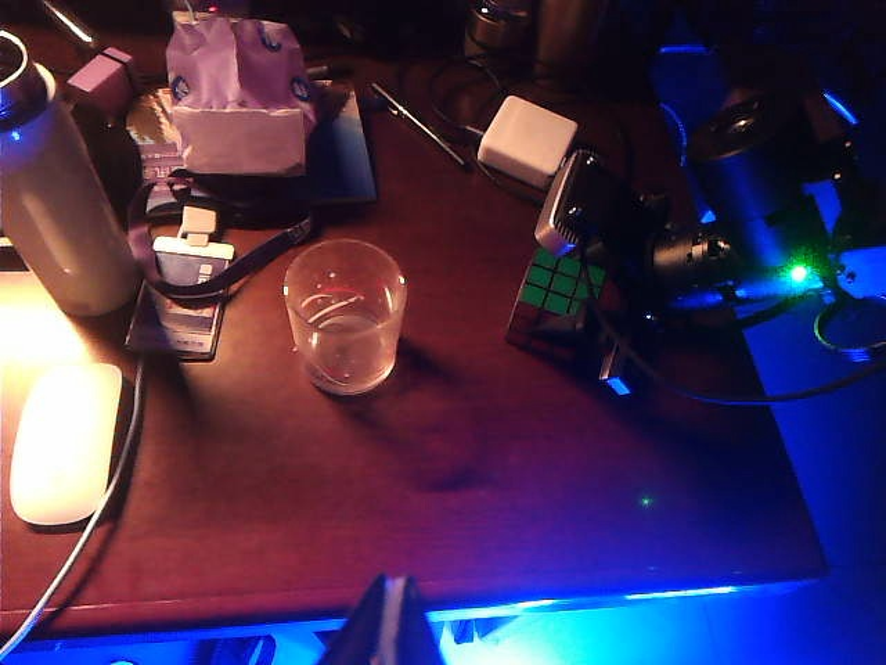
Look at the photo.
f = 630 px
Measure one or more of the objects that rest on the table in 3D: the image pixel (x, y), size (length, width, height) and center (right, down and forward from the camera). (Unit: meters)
white computer mouse: [62, 450]; [0.109, 0.057, 0.018]; [-0.248, 0.072, 0.425] m
clear drinking glass: [345, 299]; [0.079, 0.078, 0.088]; [-0.069, -0.008, 0.456] m

